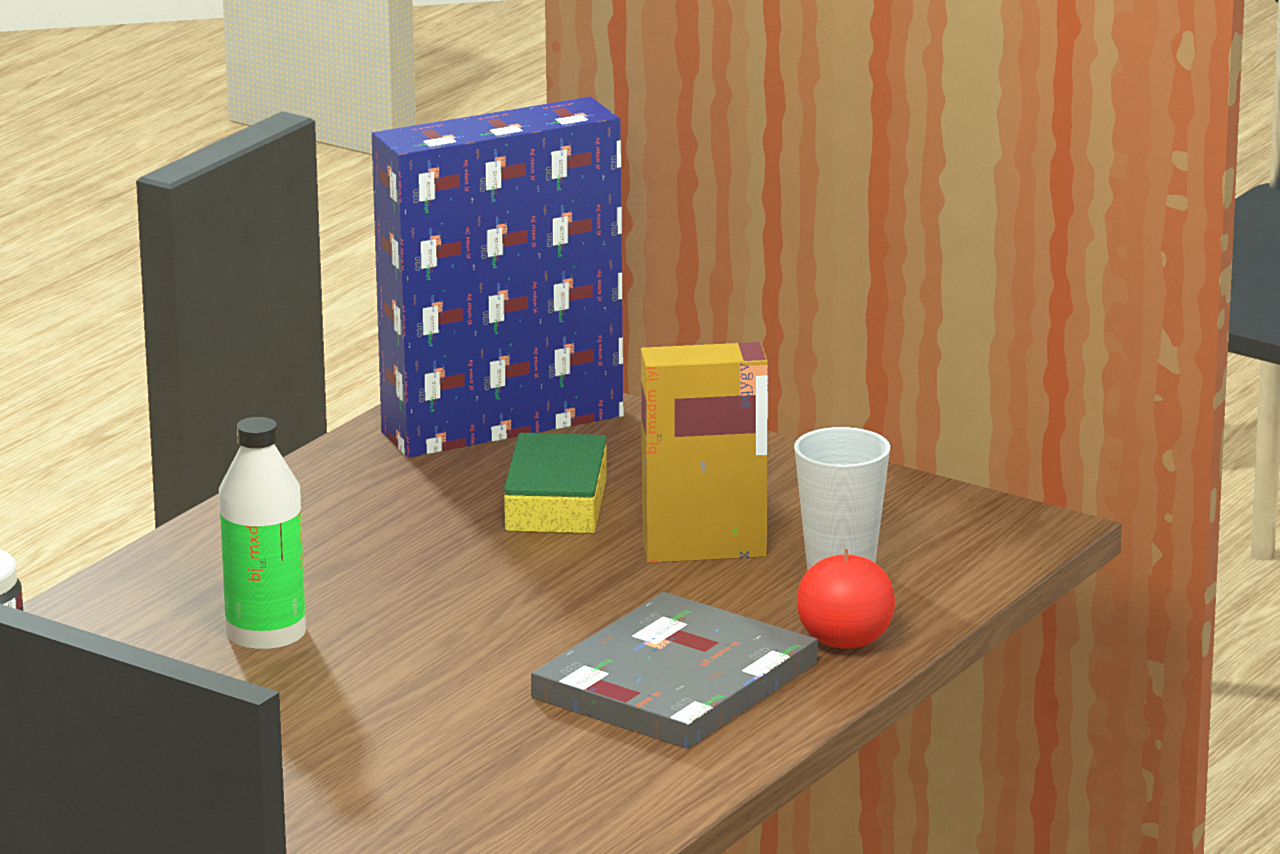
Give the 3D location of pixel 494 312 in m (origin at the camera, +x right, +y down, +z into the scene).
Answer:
(-0.121, -0.095, 3.841)

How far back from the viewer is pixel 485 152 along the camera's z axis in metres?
3.781

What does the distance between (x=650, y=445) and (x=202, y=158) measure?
1.324 metres

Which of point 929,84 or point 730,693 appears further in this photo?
point 929,84

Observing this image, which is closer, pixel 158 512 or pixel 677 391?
pixel 677 391

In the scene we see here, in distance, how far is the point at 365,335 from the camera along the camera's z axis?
5.994 m

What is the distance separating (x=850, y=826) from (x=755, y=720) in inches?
31.07

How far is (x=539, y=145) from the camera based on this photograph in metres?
3.801

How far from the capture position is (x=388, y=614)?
11.769 feet

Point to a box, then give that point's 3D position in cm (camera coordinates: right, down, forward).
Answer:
[498,274], at (-11.8, -12.7, 382.9)

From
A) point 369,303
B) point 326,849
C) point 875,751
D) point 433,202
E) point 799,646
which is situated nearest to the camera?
point 326,849

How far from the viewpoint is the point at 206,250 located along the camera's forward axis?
4834 millimetres

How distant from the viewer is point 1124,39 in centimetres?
373.6

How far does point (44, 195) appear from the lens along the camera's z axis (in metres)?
6.468

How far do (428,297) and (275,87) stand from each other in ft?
9.509

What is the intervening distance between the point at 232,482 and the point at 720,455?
39.9cm

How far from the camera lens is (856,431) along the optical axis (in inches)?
143.05

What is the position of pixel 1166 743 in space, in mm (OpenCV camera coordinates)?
(452, 271, 3955)
